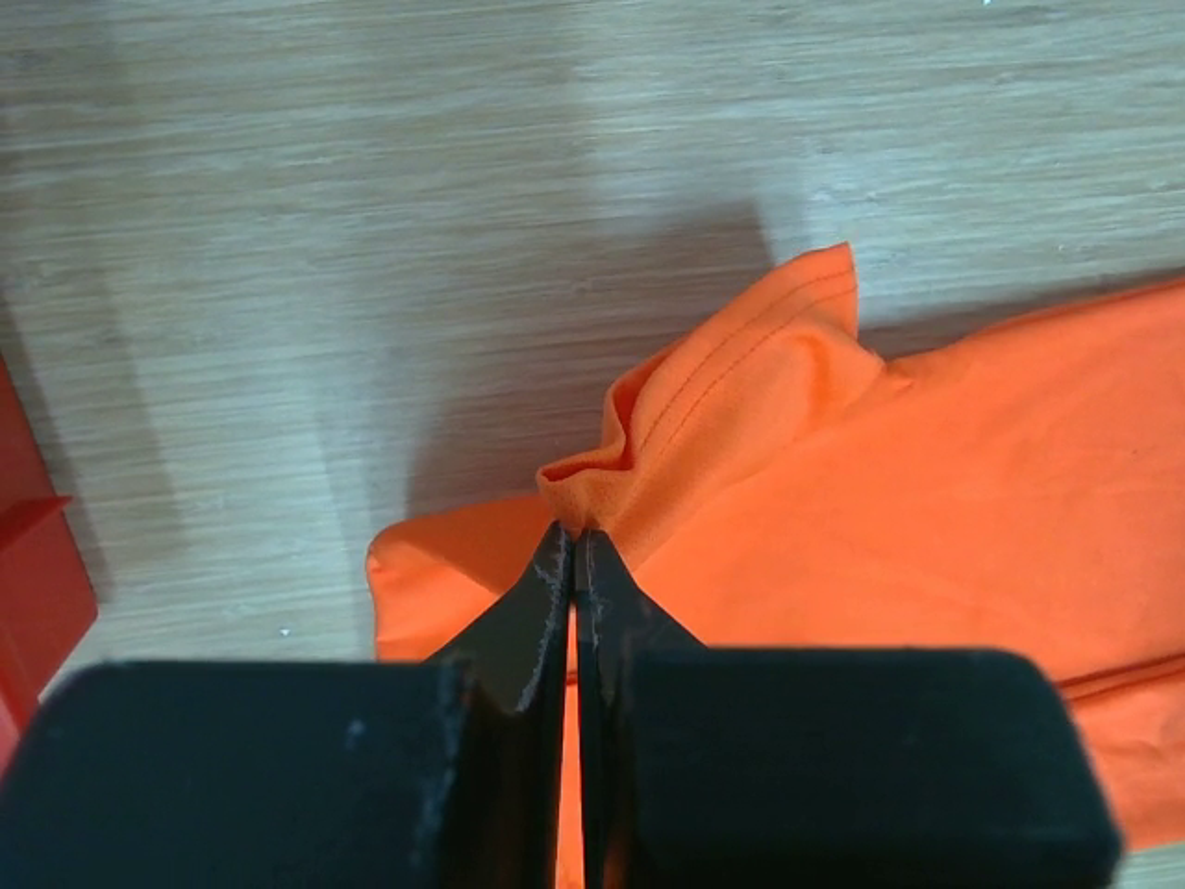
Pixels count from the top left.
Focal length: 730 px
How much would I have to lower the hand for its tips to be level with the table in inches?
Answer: 5.0
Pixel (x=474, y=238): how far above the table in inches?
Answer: 0.0
